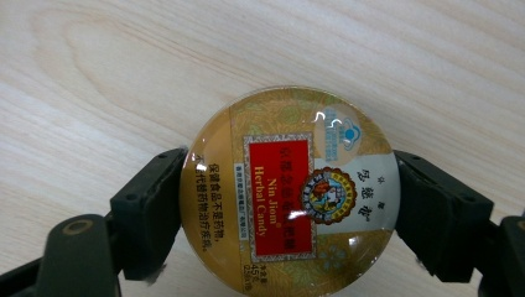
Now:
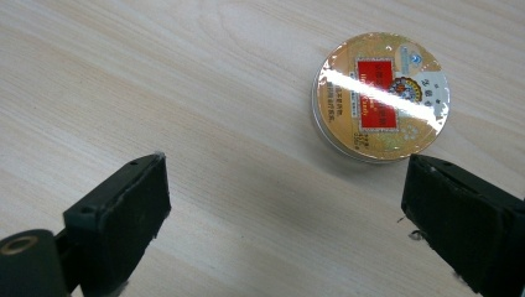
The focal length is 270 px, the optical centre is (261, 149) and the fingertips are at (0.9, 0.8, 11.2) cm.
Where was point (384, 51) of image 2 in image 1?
[296, 122]
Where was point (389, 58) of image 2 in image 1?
[304, 135]
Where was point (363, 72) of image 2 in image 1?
[258, 163]
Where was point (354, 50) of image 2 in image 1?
[243, 122]
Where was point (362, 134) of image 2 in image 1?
[256, 265]
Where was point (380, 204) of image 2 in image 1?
out of view
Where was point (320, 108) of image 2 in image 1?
[186, 229]
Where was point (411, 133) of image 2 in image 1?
[335, 258]
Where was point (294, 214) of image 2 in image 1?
out of view
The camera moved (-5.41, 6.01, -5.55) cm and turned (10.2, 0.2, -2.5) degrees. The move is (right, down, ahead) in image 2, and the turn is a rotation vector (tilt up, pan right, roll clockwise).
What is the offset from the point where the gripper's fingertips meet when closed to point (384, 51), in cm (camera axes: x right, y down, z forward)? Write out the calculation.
Same point in image 1: (296, 122)
Lens distortion: small
Without the rotation = (296, 122) rotated by (-10.2, -0.2, 2.5) degrees = (295, 172)
Parallax in y = 172 − 51 = 121 px
Pixels from centre = 172 − 149 = 23 px
Depth = (focal length × move down − pixels from centre × move ahead) ÷ parallax = (270 × 6.01 − 23 × (-5.55)) ÷ 121 = (1622.7 − (-127.65)) ÷ 121 = 1750.35 ÷ 121 = 14.5 cm
Right of the camera = (x − centre x) × depth ÷ focal length = (384 − 261) × 14.5 ÷ 270 = 6.6 cm
Down from the camera = (y − centre y) × depth ÷ focal length = (51 − 149) × 14.5 ÷ 270 = -5.3 cm
Offset = (right, down, depth) − fingertips = (6.6, -5.3, 14.5) − (0.9, 0.8, 11.2) = (5.7, -6.1, 3.3) cm
Would the fingertips close on that exact spot? no
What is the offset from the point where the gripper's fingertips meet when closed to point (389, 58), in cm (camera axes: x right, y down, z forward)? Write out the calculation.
Same point in image 1: (304, 135)
Lens distortion: small
Without the rotation = (304, 135) rotated by (-10.2, -0.2, 2.5) degrees = (303, 185)
Parallax in y = 185 − 58 = 127 px
Pixels from centre = 185 − 149 = 36 px
Depth = (focal length × move down − pixels from centre × move ahead) ÷ parallax = (270 × 6.01 − 36 × (-5.55)) ÷ 127 = (1622.7 − (-199.8)) ÷ 127 = 1822.5 ÷ 127 = 14.4 cm
Right of the camera = (x − centre x) × depth ÷ focal length = (389 − 261) × 14.4 ÷ 270 = 6.8 cm
Down from the camera = (y − centre y) × depth ÷ focal length = (58 − 149) × 14.4 ÷ 270 = -4.9 cm
Offset = (right, down, depth) − fingertips = (6.8, -4.9, 14.4) − (0.9, 0.8, 11.2) = (5.9, -5.7, 3.2) cm
Would the fingertips close on that exact spot? no
